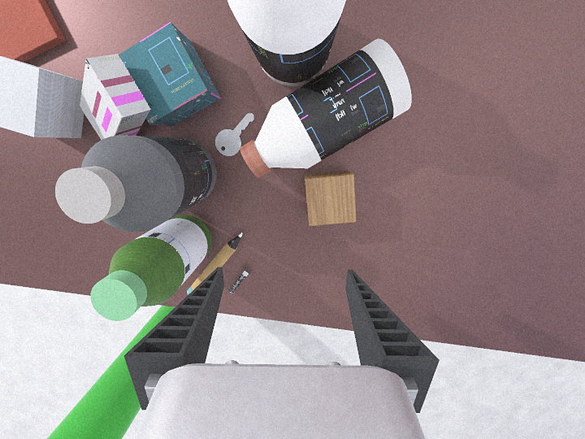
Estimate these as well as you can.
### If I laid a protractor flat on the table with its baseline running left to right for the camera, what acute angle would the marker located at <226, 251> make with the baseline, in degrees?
around 50°

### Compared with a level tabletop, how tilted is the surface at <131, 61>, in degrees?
around 0°

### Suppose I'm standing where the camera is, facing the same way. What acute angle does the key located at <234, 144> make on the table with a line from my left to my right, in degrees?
around 38°

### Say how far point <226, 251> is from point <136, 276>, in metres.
around 0.11 metres

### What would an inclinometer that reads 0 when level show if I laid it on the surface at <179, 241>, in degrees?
around 90°

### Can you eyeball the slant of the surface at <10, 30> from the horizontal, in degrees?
around 0°

